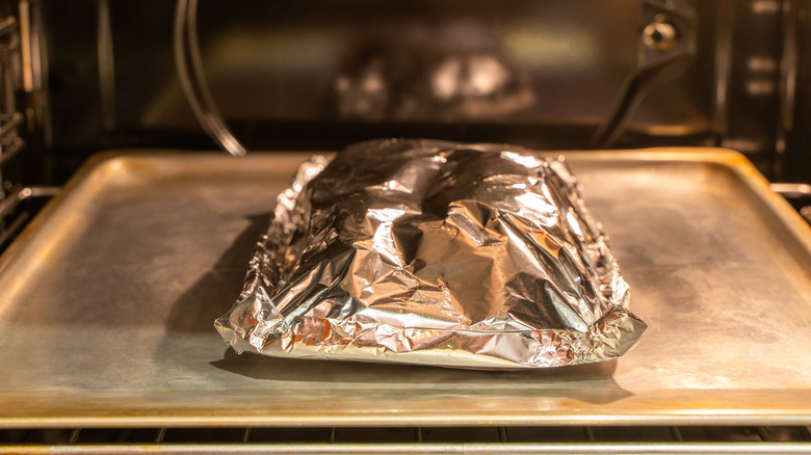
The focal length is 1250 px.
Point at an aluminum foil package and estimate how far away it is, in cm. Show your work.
Location: (434, 262)
Edge pixels: (253, 259), (618, 268)
Size in the image = √((618 - 253)² + (268 - 259)²) = 365 px
Actual size ≈ 20.5 cm
Distance from the camera = focal length · actual size / size in the image = 1250 · 20.5 / 365 = 70.2 cm
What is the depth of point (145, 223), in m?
0.880
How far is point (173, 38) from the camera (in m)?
0.926
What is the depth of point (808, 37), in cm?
91.1
